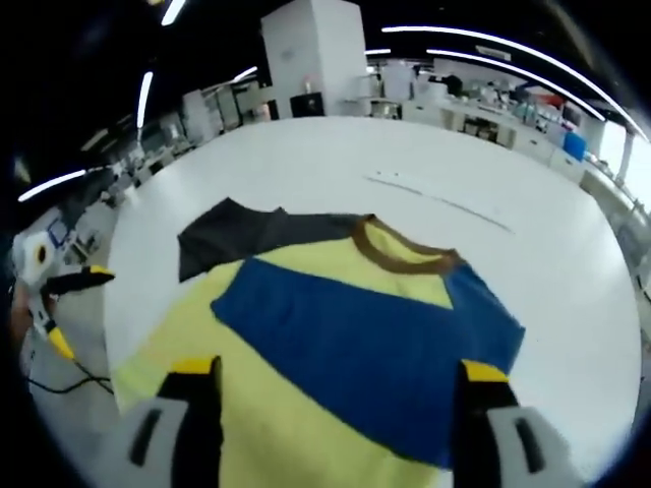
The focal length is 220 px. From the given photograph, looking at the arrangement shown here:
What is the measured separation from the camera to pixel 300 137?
665mm

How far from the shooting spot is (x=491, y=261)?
0.701 feet

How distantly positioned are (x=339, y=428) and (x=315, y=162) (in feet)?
1.626

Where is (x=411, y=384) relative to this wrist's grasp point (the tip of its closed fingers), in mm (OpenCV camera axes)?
(47, 38, 8)

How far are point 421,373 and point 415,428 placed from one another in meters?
0.045

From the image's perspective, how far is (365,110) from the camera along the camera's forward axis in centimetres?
226.9

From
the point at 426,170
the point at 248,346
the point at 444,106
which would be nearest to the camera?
the point at 248,346

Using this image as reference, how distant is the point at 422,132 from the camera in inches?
23.34

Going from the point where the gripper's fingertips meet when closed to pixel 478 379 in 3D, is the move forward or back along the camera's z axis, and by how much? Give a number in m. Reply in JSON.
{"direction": "back", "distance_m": 0.054}

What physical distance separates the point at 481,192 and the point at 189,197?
695 millimetres

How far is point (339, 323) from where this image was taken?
18.2 cm

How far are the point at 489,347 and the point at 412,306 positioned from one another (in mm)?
86

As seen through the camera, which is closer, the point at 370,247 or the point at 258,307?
the point at 258,307

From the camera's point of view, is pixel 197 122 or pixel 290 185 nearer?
pixel 290 185

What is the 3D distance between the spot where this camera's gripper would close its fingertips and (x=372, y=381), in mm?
44

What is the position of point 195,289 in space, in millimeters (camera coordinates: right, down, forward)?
(-182, 36, 238)

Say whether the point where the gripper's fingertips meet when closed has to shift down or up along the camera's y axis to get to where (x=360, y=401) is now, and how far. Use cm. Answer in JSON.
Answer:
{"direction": "down", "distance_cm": 4.9}

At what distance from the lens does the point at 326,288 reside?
0.212 metres

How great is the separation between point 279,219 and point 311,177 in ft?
0.492

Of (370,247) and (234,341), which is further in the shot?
(370,247)

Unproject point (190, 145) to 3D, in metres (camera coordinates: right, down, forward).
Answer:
(-3.558, -2.887, 3.827)

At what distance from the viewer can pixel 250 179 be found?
17.75 inches

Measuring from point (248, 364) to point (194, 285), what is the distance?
0.494 feet

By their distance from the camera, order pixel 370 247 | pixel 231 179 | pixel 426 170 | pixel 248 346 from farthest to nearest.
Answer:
1. pixel 231 179
2. pixel 426 170
3. pixel 370 247
4. pixel 248 346

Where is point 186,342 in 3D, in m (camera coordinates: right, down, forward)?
(-0.167, 0.090, 0.188)

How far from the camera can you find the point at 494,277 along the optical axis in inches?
7.84

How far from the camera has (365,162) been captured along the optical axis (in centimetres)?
43.2
